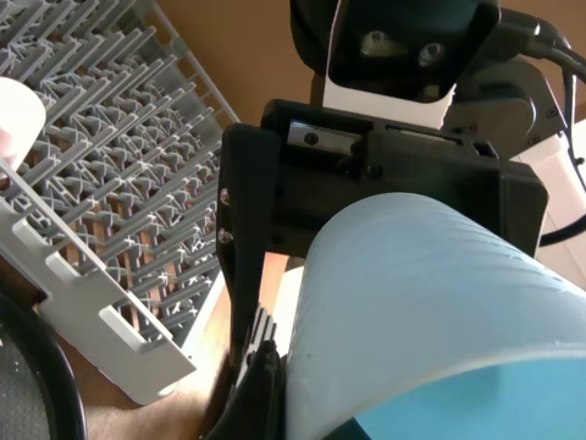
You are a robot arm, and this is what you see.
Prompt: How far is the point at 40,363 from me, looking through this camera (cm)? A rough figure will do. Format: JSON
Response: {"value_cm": 37}

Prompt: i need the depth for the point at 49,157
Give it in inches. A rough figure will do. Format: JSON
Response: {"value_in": 17}

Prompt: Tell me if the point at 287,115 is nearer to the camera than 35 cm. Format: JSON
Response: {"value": true}

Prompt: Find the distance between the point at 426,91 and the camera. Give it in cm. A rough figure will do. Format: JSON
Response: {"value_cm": 15}

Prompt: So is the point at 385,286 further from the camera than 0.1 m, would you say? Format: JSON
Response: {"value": false}

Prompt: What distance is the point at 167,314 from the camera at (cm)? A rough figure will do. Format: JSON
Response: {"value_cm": 52}

